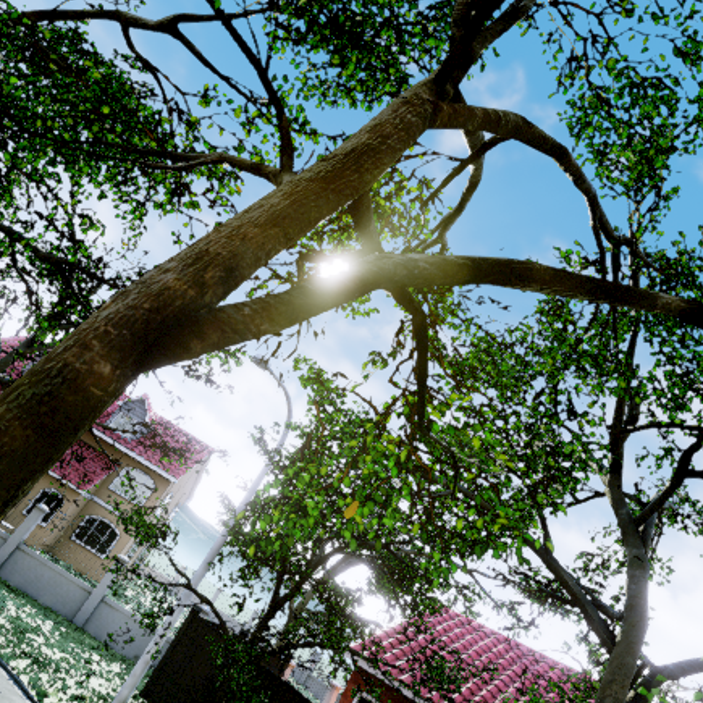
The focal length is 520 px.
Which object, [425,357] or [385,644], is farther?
[385,644]

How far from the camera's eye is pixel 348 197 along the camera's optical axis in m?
3.83

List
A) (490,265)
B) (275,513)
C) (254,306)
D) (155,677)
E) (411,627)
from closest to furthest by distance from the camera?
(254,306) < (490,265) < (275,513) < (155,677) < (411,627)

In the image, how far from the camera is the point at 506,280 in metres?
3.76

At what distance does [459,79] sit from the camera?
19.5 feet

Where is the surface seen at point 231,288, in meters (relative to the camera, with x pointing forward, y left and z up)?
(3.43, 0.79, 0.44)

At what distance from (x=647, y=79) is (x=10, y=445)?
10.3m

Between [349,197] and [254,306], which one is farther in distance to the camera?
[349,197]

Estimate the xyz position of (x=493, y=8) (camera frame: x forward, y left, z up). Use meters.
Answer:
(4.68, -1.36, 3.30)

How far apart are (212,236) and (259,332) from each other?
699 mm

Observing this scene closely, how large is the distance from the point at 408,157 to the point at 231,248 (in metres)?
4.86

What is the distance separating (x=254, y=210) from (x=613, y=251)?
7.06m

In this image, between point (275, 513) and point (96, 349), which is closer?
point (96, 349)

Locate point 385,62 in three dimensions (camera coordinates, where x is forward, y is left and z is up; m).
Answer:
(9.48, -0.66, 5.57)

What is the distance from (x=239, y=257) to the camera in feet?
11.1

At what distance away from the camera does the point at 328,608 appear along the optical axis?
36.6ft

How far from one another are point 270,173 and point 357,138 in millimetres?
2336

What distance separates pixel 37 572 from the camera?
19945 millimetres

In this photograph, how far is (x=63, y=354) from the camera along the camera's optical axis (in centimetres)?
292

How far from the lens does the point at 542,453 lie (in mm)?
9772

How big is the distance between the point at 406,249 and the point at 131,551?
30.6 meters

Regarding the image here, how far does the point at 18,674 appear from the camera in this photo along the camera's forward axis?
13025 millimetres

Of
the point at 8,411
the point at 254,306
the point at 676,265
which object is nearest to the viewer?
the point at 8,411
